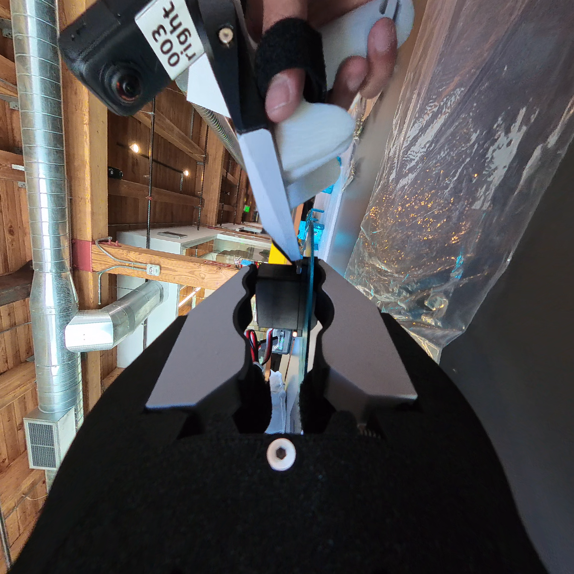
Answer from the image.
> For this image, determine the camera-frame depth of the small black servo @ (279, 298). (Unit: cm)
Around 14.8cm.
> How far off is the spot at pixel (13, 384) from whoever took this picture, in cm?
The spot at pixel (13, 384) sits about 248.9cm away.
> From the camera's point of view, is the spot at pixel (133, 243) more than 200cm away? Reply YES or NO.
YES.
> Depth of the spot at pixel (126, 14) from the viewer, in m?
Its depth is about 0.130m.
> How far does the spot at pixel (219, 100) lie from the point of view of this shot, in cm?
About 112.2cm.
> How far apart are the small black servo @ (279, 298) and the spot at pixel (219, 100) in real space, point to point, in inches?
My estimate is 53.0in.
